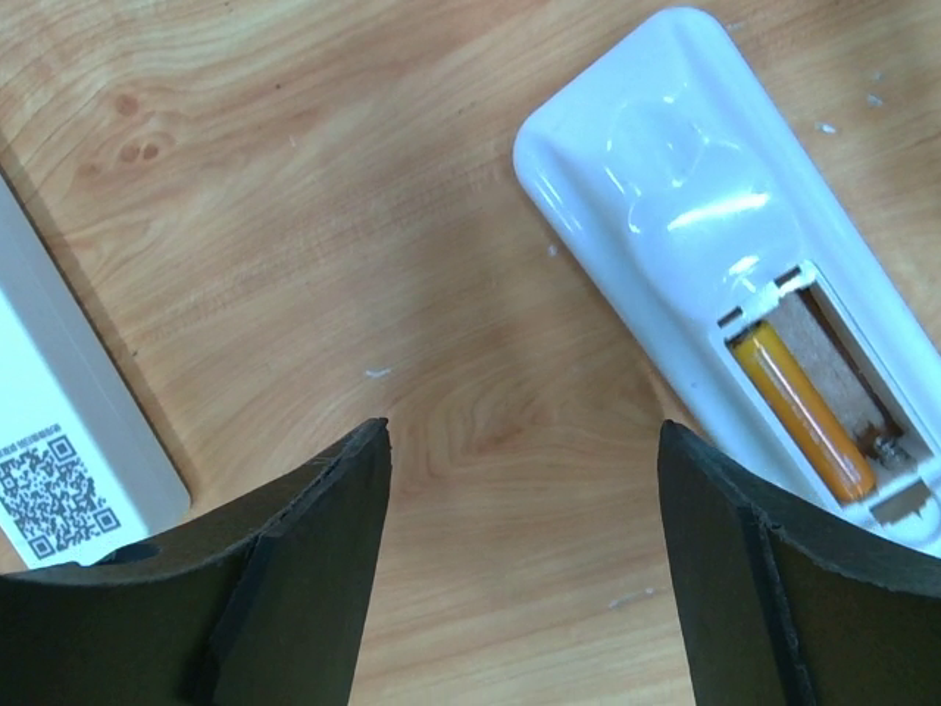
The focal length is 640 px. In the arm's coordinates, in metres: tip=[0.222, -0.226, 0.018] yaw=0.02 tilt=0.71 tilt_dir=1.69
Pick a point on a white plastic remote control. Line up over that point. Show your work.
White plastic remote control: pixel (657, 178)
Spot straight below the gripper: (525, 423)
Offset right in the picture ≈ 0.026 m
Offset up in the picture ≈ 0.056 m
Picture right, in the arm's axes = (cos(yaw), sin(yaw)) = (cos(0.02), sin(0.02)) = (1.000, 0.020)
Picture up, in the arm's axes = (-sin(yaw), cos(yaw)) = (-0.020, 1.000)
Move = offset right × picture right + offset up × picture up = 0.026 × (1.000, 0.020) + 0.056 × (-0.020, 1.000) = (0.025, 0.057) m
Goal = tip + move = (0.222, -0.226) + (0.025, 0.057) = (0.247, -0.169) m
Length of the move = √(0.025² + 0.057²) = 0.062 m
Lined up before moving (within 0.02 m)? 0.062 ≥ 0.02, so no
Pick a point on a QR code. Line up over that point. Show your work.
QR code: pixel (49, 496)
Spot straight below the gripper: (525, 423)
Offset right in the picture ≈ -0.112 m
Offset up in the picture ≈ -0.017 m
Picture right, in the arm's axes = (cos(yaw), sin(yaw)) = (cos(0.02), sin(0.02)) = (1.000, 0.020)
Picture up, in the arm's axes = (-sin(yaw), cos(yaw)) = (-0.020, 1.000)
Move = offset right × picture right + offset up × picture up = -0.112 × (1.000, 0.020) + (-0.017) × (-0.020, 1.000) = (-0.112, -0.019) m
Goal = tip + move = (0.222, -0.226) + (-0.112, -0.019) = (0.110, -0.245) m
Length of the move = √((-0.112)² + (-0.019)²) = 0.114 m
Lined up before moving (within 0.02 m)? 0.114 ≥ 0.02, so no
